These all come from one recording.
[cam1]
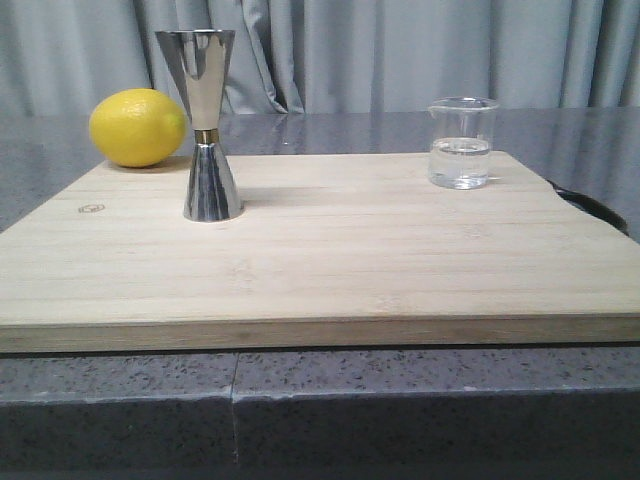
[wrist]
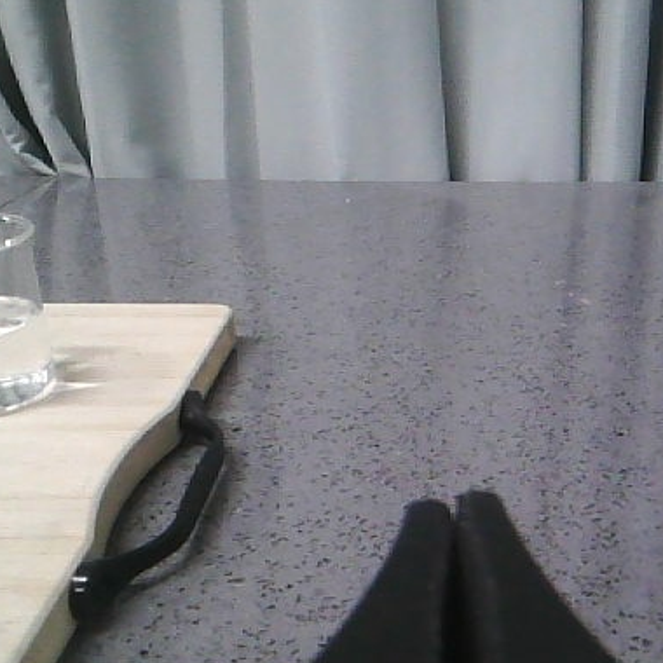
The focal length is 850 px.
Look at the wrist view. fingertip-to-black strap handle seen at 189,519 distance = 6.7 in.
